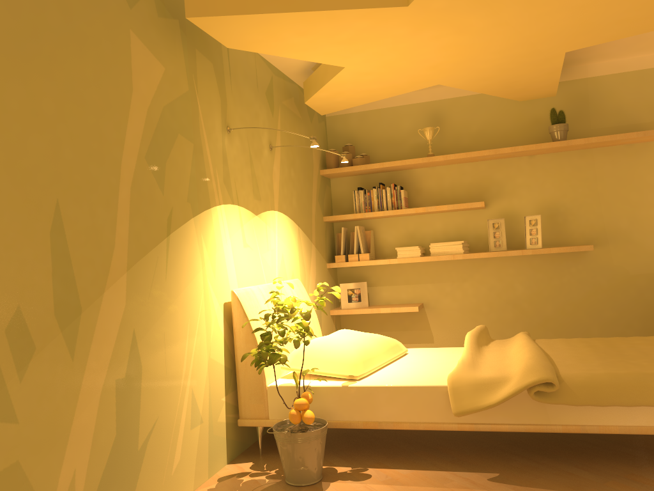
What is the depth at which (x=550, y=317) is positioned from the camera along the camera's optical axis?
4.58 meters

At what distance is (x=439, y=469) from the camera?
265 centimetres

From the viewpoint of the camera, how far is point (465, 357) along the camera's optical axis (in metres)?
2.92

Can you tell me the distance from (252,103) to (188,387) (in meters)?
1.84

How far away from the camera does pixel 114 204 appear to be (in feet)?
7.29

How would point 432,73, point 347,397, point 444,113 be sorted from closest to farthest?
point 347,397 < point 432,73 < point 444,113

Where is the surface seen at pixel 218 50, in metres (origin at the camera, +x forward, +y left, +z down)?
(3.19, 0.61, -1.09)

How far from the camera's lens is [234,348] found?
10.1 ft

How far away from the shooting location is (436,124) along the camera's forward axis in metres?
4.85

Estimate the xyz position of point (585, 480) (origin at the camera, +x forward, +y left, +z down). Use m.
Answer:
(2.42, -1.10, 1.00)

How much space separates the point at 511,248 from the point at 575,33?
1968mm

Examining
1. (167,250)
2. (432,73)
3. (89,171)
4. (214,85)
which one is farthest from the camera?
(432,73)

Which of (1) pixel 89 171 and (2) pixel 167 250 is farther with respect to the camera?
(2) pixel 167 250

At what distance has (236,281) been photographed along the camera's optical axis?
318cm

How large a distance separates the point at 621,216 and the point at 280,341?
3.27 m

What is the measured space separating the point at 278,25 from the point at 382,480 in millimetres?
2181

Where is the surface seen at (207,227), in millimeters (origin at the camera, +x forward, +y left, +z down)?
(2915, 613, -90)

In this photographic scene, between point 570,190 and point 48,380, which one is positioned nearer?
point 48,380

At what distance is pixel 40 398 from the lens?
1.80m

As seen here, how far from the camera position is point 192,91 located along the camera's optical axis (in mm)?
2872

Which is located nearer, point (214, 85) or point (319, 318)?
point (214, 85)

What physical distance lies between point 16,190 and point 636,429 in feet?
8.48

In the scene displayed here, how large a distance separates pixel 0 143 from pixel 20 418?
0.84 m
